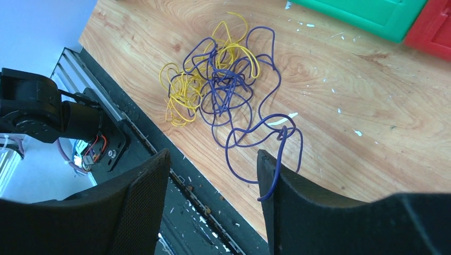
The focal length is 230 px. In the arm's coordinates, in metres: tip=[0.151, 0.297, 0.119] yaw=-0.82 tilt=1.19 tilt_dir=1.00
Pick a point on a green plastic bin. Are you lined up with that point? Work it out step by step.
Green plastic bin: pixel (385, 17)
Going straight down, the gripper lands at: (273, 167)
Offset right in the image ≈ 0.112 m
Offset up in the image ≈ 0.106 m
Image right, in the arm's axes = (cos(yaw), sin(yaw)) = (cos(-0.82), sin(-0.82)) = (0.682, -0.731)
Image up, in the arm's axes = (-sin(yaw), cos(yaw)) = (0.731, 0.682)
Move = offset right · image right + offset up · image up = 0.112 · (0.682, -0.731) + 0.106 · (0.731, 0.682) = (0.154, -0.010) m
Goal = tip + move = (0.151, 0.297) + (0.154, -0.010) = (0.305, 0.287) m
Length of the move = √(0.154² + (-0.010)²) = 0.154 m
Lined up (within 0.02 m)? 0.154 ≥ 0.02, so no
